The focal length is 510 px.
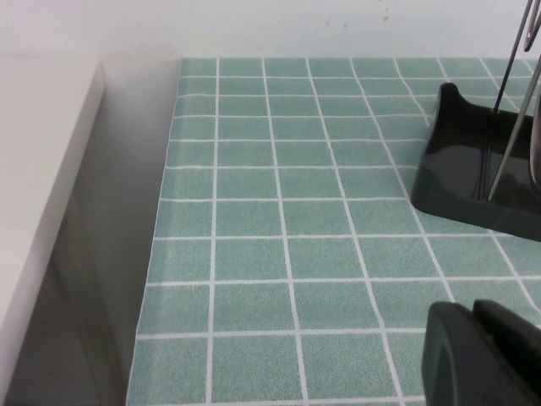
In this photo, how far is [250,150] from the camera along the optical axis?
1.342 ft

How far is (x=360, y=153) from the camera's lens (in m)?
0.414

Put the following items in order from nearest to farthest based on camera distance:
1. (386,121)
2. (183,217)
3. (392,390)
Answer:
(392,390)
(183,217)
(386,121)

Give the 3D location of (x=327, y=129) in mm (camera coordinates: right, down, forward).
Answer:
(52, -69, 438)

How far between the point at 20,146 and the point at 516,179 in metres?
0.392

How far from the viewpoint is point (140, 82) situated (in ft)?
1.765

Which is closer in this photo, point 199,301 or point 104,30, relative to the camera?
point 199,301

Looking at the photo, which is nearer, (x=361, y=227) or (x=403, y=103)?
(x=361, y=227)

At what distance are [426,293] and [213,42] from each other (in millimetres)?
339

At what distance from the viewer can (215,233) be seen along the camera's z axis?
0.336 meters

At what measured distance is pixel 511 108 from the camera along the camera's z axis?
19.09 inches

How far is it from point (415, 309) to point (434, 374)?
201mm

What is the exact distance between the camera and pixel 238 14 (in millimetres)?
503

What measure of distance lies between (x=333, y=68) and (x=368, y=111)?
8.6 cm

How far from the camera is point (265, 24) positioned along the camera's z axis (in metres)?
0.511

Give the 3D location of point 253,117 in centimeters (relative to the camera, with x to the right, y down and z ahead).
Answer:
(-1.2, -8.1, 44.8)

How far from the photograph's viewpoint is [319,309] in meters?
0.292
